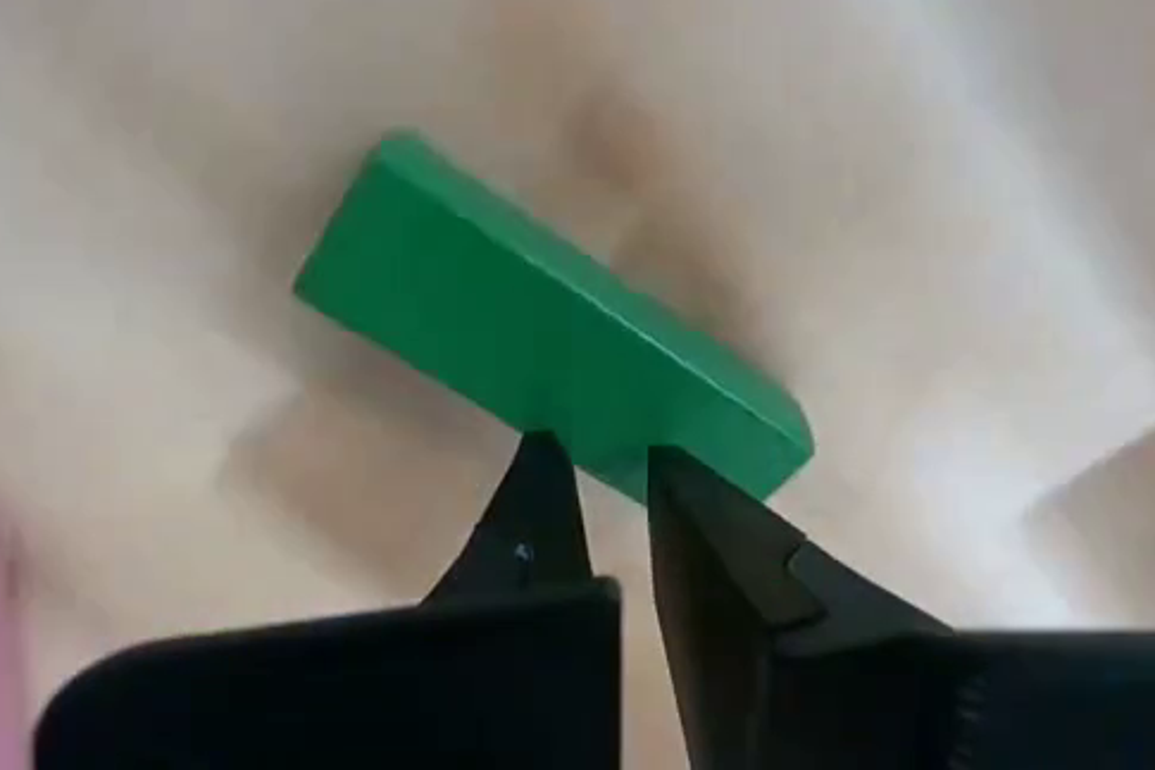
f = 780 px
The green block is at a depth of 3.9 inches.
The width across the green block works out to 1.0 inches.
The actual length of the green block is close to 2.8 inches.
